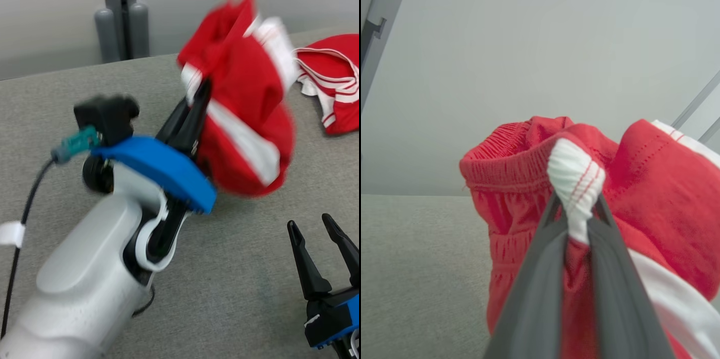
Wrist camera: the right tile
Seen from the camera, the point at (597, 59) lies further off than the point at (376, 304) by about 15.0 inches.
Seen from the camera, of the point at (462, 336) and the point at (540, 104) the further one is the point at (540, 104).
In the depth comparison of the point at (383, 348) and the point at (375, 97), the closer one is the point at (383, 348).
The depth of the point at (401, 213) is 13.5 inches.
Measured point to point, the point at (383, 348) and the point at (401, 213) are 6.4 inches apart.
